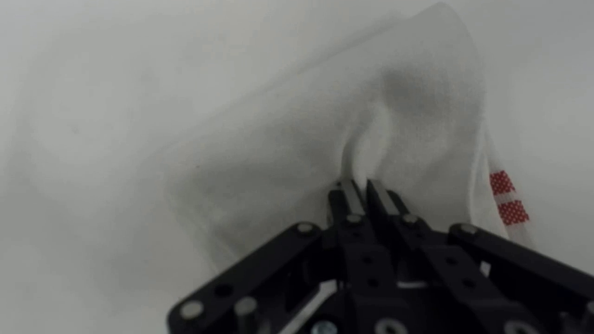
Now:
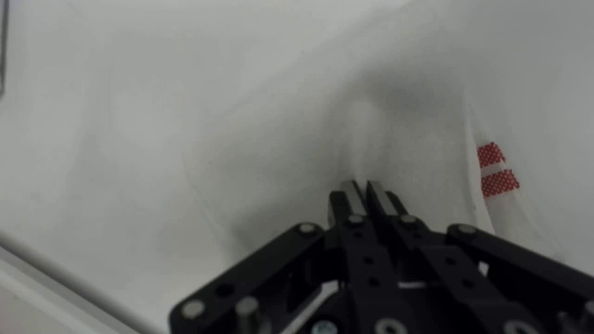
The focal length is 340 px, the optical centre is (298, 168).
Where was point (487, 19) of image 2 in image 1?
hidden
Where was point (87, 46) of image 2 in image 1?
out of view
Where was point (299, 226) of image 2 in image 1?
on the gripper
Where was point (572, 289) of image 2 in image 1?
on the gripper
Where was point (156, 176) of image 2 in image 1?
out of view
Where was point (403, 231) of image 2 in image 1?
on the gripper
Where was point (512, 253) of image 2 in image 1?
on the gripper
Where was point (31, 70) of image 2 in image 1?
out of view
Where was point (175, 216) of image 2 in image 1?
out of view
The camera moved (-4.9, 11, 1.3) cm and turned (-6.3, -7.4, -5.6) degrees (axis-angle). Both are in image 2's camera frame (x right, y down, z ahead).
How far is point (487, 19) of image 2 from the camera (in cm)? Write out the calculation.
Same point in image 1: hidden, so can't triangulate
Estimated depth ≈ 16.7 cm
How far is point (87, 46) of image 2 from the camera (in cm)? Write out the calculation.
Same point in image 1: out of view, so can't triangulate
Estimated depth ≈ 21.9 cm
